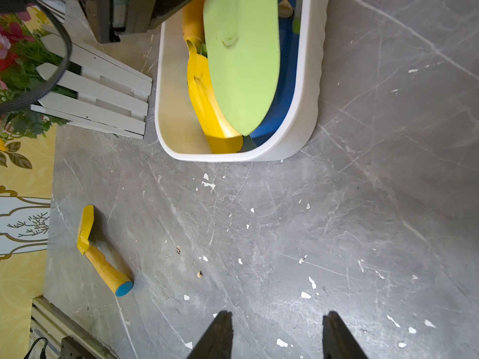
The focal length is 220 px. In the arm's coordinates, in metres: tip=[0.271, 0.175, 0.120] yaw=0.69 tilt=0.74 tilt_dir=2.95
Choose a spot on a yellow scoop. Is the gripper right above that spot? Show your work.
Yellow scoop: at (115, 278)
Where the gripper would land: (339, 269)
Error right in the picture ≈ -0.329 m
Error up in the picture ≈ -0.047 m
Picture right, in the arm's axes = (cos(yaw), sin(yaw)) = (cos(0.69), sin(0.69)) = (0.771, 0.637)
Picture up, in the arm's axes = (-sin(yaw), cos(yaw)) = (-0.637, 0.771)
Move = error right * picture right + error up * picture up = -0.329 * (0.771, 0.637) + (-0.047) * (-0.637, 0.771) = (-0.224, -0.246) m
New position = tip + move = (0.271, 0.175) + (-0.224, -0.246) = (0.047, -0.071) m
Distance to move = sqrt((-0.224)^2 + (-0.246)^2) = 0.333 m
Lined up (within 0.02 m)? 0.333 >= 0.02, so no
